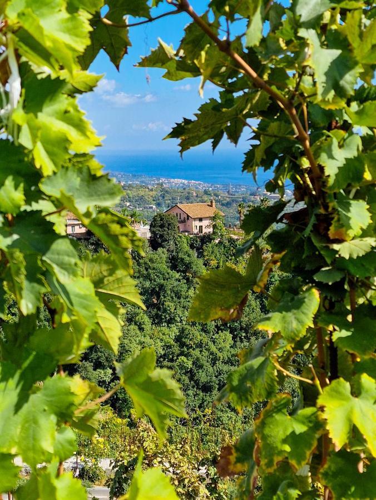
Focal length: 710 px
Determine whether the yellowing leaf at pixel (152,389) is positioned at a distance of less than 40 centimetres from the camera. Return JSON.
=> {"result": false}
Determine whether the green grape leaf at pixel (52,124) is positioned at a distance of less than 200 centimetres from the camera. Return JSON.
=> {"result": true}
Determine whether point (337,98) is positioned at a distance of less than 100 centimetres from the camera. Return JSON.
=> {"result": true}
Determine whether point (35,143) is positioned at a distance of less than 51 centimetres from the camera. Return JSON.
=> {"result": false}
